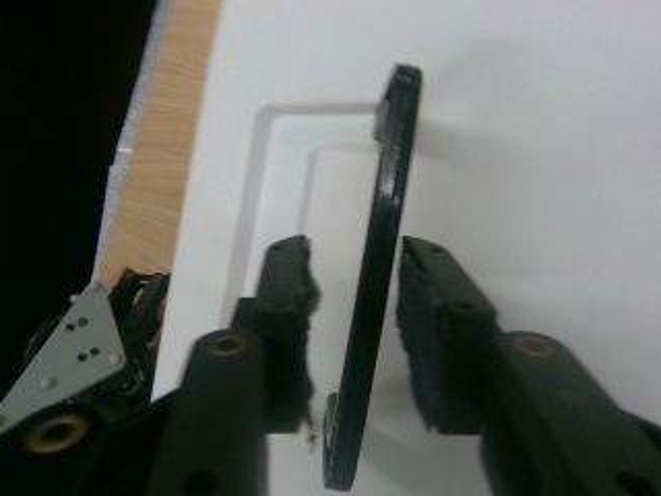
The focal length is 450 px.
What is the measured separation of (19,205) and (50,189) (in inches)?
2.52

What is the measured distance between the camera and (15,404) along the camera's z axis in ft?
0.760

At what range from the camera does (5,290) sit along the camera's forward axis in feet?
2.808

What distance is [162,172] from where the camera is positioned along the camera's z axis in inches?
16.16

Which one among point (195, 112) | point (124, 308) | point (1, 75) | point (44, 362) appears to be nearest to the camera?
point (44, 362)

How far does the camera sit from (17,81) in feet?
2.592

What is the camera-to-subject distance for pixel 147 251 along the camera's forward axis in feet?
1.355

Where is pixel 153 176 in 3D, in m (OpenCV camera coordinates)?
(-0.166, -0.067, 0.416)

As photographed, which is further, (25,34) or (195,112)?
(25,34)

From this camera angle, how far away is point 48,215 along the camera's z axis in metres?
0.890

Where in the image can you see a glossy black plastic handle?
(374, 280)

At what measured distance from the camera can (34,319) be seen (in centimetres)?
90.4

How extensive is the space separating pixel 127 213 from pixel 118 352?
0.692 ft

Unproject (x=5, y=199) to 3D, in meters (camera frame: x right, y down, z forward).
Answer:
(-0.619, -0.093, 0.827)

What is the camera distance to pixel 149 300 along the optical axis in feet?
1.078

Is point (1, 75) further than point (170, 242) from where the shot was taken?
Yes

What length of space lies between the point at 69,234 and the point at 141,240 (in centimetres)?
63.3

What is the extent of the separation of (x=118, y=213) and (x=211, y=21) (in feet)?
0.666
